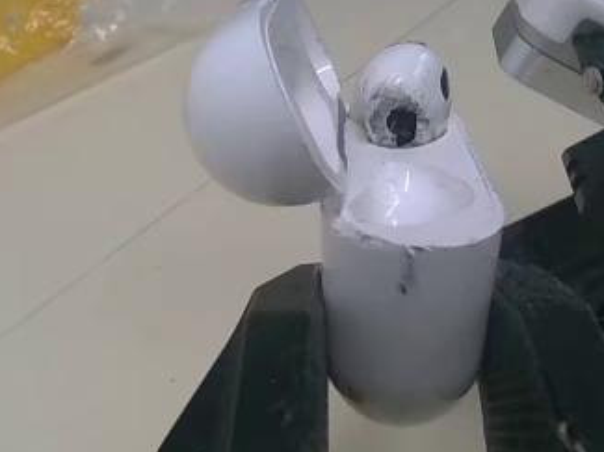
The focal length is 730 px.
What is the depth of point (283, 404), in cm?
6.6
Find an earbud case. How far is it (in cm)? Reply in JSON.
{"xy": [406, 248], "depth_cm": 7.4}
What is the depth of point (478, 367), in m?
0.088
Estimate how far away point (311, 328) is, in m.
0.078
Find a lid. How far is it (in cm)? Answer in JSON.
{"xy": [259, 90], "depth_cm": 7.2}
